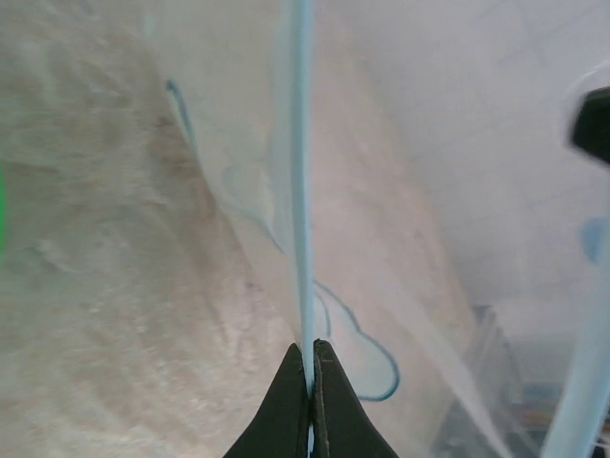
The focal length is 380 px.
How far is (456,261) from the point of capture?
0.67 metres

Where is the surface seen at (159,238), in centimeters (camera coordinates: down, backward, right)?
(0.6, -25.9, -10.0)

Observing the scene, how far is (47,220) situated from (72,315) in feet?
0.18

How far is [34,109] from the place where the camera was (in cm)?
22.5

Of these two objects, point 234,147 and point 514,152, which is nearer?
point 234,147

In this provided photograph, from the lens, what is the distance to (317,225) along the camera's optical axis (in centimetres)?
38.2

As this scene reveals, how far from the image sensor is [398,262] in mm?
475

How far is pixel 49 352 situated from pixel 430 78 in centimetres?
60.4

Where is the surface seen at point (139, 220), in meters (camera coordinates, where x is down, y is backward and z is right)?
(-0.005, -0.252, -0.110)

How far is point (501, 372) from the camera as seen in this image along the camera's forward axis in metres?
0.61

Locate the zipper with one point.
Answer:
(303, 172)

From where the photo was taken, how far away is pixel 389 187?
1.690 ft

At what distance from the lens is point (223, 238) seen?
0.30 metres

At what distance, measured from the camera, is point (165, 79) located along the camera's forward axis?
301 mm

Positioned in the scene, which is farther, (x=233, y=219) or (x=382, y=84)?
(x=382, y=84)

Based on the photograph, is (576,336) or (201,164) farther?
(576,336)

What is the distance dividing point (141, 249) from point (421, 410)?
349 mm

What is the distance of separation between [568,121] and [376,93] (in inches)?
10.44
